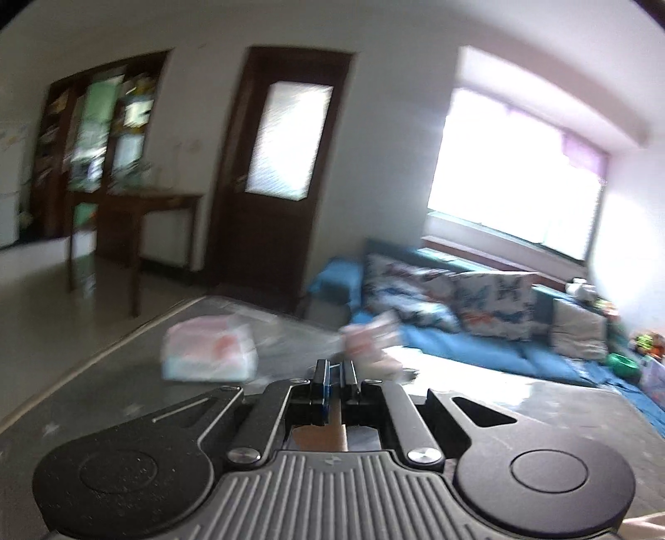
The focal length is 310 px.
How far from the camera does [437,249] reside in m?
2.418

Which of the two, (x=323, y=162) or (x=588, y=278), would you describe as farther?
(x=588, y=278)

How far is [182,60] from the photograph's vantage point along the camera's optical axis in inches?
75.28

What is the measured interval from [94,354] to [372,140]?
213.9 centimetres

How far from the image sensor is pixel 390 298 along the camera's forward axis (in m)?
1.821

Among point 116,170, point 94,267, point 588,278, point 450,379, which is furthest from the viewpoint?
point 588,278

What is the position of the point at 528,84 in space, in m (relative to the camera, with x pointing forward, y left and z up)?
(1.876, -1.752, 1.869)

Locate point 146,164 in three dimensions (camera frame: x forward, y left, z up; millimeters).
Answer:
(2038, 1536, 1049)

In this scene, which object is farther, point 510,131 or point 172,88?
point 510,131

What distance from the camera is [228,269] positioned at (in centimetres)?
256.7

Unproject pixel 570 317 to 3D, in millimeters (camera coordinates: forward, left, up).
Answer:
(1917, -1873, -202)

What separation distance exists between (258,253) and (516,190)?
2.575 m

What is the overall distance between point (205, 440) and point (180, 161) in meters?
2.710

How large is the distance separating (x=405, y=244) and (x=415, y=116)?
97.6 centimetres

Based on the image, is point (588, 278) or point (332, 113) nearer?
point (332, 113)

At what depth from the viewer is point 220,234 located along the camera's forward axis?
2.456m

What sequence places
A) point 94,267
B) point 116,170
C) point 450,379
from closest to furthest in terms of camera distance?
point 450,379 < point 116,170 < point 94,267

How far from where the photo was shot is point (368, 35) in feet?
5.754

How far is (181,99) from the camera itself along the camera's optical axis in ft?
6.652

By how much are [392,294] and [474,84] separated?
7.755ft

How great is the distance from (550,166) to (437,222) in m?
1.503

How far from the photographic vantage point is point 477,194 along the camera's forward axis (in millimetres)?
2684

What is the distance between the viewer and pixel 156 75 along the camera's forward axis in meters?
1.997
